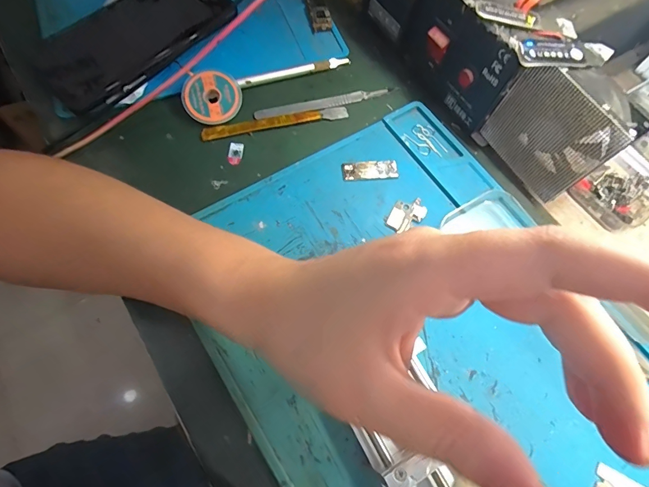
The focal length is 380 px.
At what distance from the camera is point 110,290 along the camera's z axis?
22.1cm

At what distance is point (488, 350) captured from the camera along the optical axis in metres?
0.25

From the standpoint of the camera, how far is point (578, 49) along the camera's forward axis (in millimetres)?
234

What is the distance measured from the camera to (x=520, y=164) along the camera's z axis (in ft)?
0.98

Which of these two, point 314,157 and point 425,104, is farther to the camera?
point 425,104

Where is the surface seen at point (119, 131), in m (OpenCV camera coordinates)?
(-0.154, -0.084, 0.284)

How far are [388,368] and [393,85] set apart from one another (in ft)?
0.92

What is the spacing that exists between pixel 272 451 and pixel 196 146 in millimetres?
218

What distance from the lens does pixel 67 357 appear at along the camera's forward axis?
2.827ft

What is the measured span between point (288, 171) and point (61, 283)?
0.16m

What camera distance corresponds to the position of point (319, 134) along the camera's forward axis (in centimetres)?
30.3

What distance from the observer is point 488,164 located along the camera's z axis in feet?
1.02

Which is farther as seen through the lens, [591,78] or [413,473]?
[591,78]

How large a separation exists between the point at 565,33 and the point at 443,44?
0.256 ft

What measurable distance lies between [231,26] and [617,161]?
12.76 inches

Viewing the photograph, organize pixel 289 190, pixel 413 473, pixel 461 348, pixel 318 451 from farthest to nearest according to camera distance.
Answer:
pixel 289 190
pixel 461 348
pixel 318 451
pixel 413 473

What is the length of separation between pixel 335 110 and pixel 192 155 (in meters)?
0.12

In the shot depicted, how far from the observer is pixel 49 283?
0.23 meters

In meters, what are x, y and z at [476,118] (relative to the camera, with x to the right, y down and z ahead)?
(0.121, -0.099, 0.297)

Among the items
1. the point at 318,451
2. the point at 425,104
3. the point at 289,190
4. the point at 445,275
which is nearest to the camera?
the point at 445,275

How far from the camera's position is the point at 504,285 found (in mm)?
108

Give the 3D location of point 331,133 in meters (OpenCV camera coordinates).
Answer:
(0.006, -0.089, 0.304)

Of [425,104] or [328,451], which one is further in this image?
[425,104]
